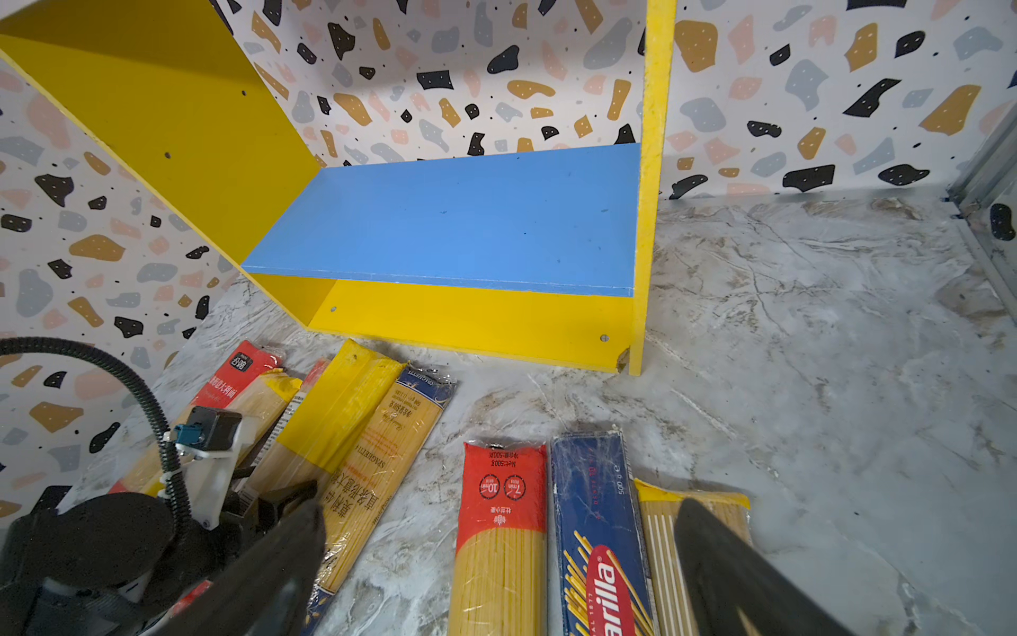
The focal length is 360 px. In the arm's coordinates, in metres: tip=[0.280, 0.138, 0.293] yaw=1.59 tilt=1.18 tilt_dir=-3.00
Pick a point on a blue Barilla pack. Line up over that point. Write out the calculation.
Blue Barilla pack: pixel (605, 573)
Going straight down, the gripper lands at: (579, 591)
Gap right in the picture: about 0.021 m
Gap up in the picture: about 0.010 m
Picture right, in the arm's axes = (cos(yaw), sin(yaw)) = (cos(1.59), sin(1.59)) = (-0.019, 1.000)
Picture up, in the arm's axes = (-sin(yaw), cos(yaw)) = (-1.000, -0.019)
Move = gap right * picture right + gap up * picture up = 0.021 * (-0.019, 1.000) + 0.010 * (-1.000, -0.019) = (-0.010, 0.021) m
Goal = tip + move = (0.280, 0.138) + (-0.010, 0.021) = (0.270, 0.159) m
Length of the move = sqrt((-0.010)^2 + 0.021^2) = 0.023 m
Lined up to begin with (within 0.02 m)? 0.023 >= 0.02, so no
